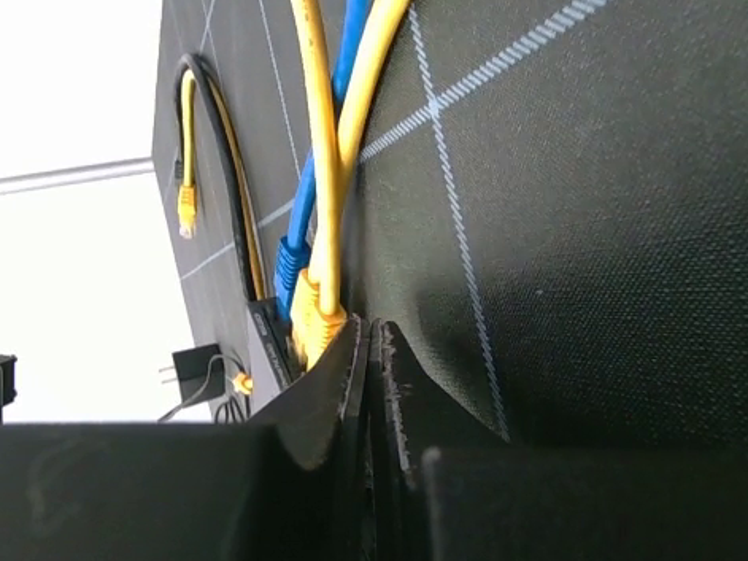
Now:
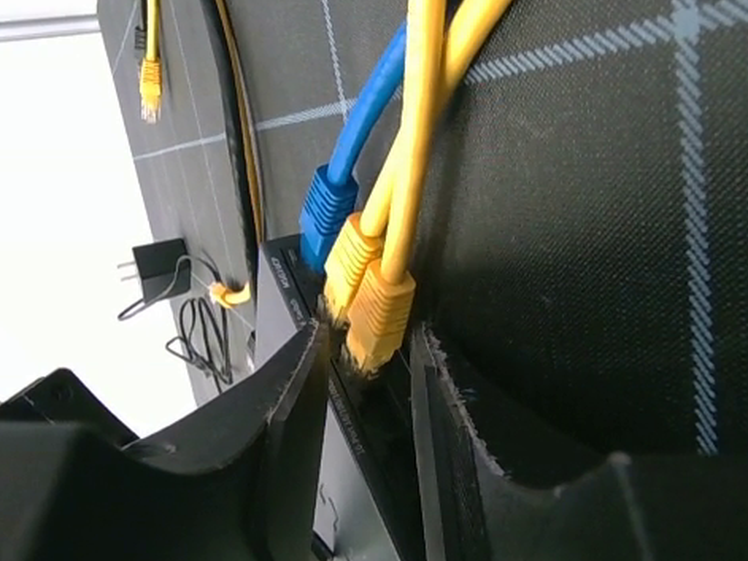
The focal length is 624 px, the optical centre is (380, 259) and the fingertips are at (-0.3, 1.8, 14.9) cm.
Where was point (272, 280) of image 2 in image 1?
[254, 331]
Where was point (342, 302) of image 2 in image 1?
[302, 341]
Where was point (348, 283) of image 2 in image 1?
[304, 323]
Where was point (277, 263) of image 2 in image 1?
[258, 317]
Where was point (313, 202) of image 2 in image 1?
[280, 265]
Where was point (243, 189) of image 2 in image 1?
[247, 275]
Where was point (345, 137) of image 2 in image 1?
[296, 211]
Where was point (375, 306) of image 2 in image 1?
[320, 336]
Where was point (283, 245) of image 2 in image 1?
[263, 303]
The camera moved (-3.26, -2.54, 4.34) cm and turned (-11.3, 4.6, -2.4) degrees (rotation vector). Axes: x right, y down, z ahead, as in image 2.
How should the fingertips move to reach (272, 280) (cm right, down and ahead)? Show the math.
In image 1: (254, 331)
Lens distortion: small
Corrected for the turn = (254, 331) rotated by (11.3, -4.6, 2.4) degrees = (201, 201)
Shift in y = 201 − 280 = -79 px
Pixels from centre = 201 − 259 = -58 px
Depth = (focal length × move down − pixels from centre × move ahead) / shift = (624 × (-2.54) − (-58) × 4.34) / (-79) = (-1584.96 − (-251.72)) / (-79) = -1333.24 / (-79) = 16.9 cm
Right of the camera = (x − centre x) × depth / focal length = (272 − 380) × 16.9 / 624 = -2.9 cm
Down from the camera = (y − centre y) × depth / focal length = (280 − 259) × 16.9 / 624 = 0.6 cm
From the fingertips = (right, down, depth) − fingertips = (-2.9, 0.6, 16.9) − (-0.3, 1.8, 14.9) = (-2.6, -1.2, 2.0) cm
Between the fingers? no
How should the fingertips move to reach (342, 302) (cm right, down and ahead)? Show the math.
In image 1: (302, 341)
Lens distortion: small
Corrected for the turn = (302, 341) rotated by (11.3, -4.6, 2.4) degrees = (250, 213)
Shift in x = 250 − 342 = -92 px
Pixels from centre = 250 − 380 = -130 px
Depth = (focal length × move right − pixels from centre × move ahead) / shift = (624 × (-3.26) − (-130) × 4.34) / (-92) = (-2034.24 − (-564.2)) / (-92) = -1470.04 / (-92) = 16.0 cm
Right of the camera = (x − centre x) × depth / focal length = (342 − 380) × 16.0 / 624 = -1.0 cm
Down from the camera = (y − centre y) × depth / focal length = (302 − 259) × 16.0 / 624 = 1.1 cm
From the fingertips = (right, down, depth) − fingertips = (-1.0, 1.1, 16.0) − (-0.3, 1.8, 14.9) = (-0.7, -0.7, 1.1) cm
Between the fingers? maybe
